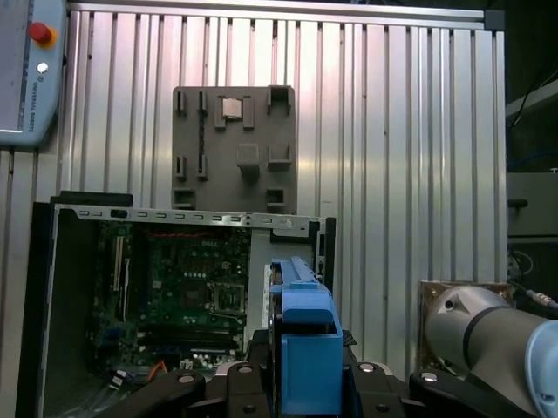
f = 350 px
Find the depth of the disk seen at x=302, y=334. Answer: Looks like 12.0 centimeters.
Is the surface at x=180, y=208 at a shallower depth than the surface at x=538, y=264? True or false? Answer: true
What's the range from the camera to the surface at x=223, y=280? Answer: The camera is 56.1 centimeters from the surface at x=223, y=280.
